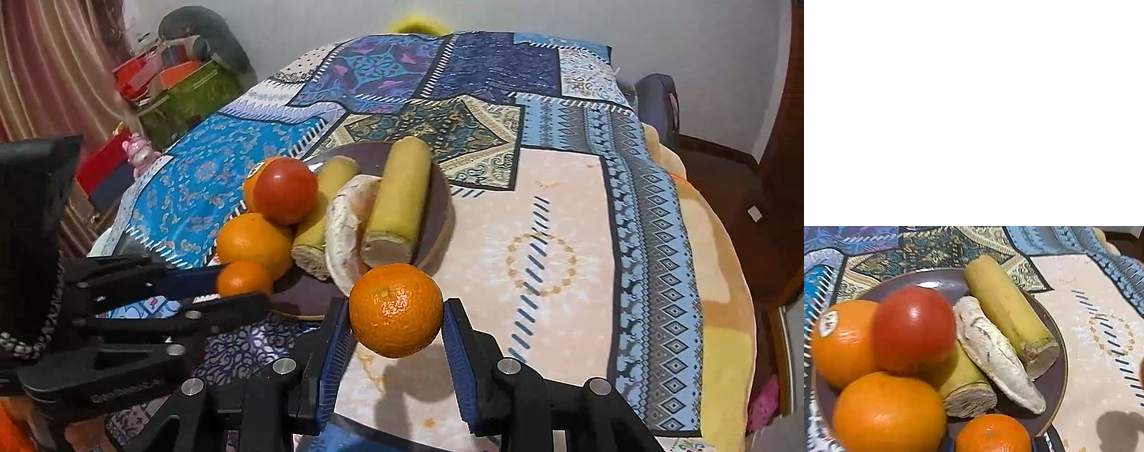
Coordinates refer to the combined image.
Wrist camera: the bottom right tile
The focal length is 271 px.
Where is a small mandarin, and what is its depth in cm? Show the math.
Position in the image: (993, 449)
Edges: (955, 451), (1032, 451)
Size in pixels = 1032 − 955 = 77 px
Actual size ≈ 3.2 cm
Distance = focal length × actual size ÷ size in pixels = 271 × 3.2 ÷ 77 = 11.3 cm
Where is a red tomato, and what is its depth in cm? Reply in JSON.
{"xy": [914, 329], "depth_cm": 12.7}
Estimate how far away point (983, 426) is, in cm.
11.2
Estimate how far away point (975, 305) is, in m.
0.179
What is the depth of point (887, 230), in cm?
33.4
